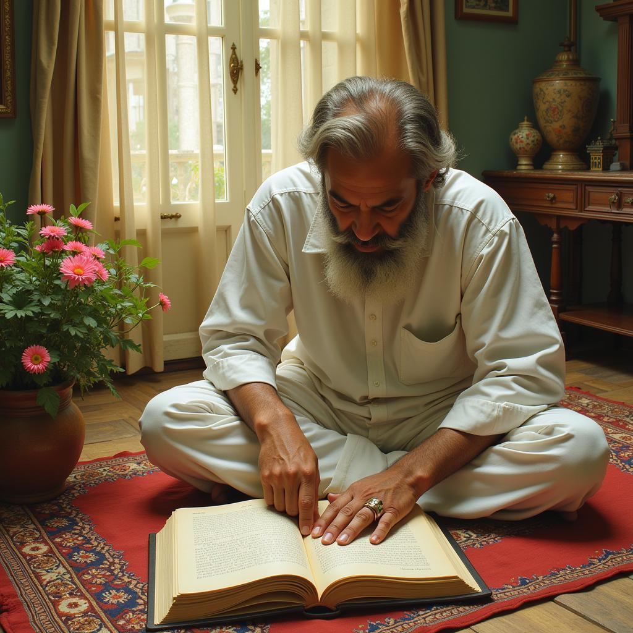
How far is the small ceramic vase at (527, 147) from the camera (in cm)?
402.7
